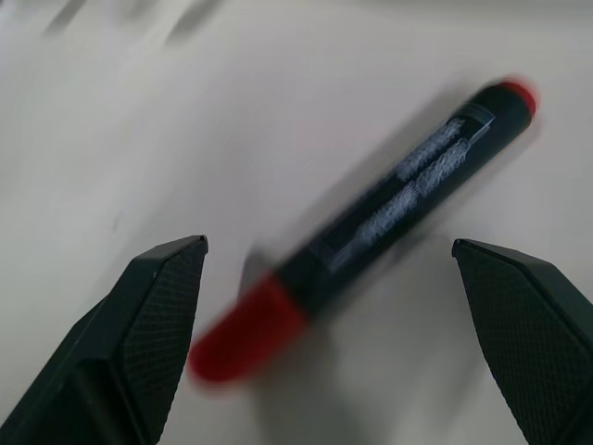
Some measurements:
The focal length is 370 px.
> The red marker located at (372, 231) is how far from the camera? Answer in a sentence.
That's 3.8 inches.
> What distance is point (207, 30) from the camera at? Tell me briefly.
Estimated at 6.7 inches.
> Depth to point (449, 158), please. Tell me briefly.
Roughly 3.9 inches.
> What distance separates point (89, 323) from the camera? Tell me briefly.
Depth: 2.4 inches.
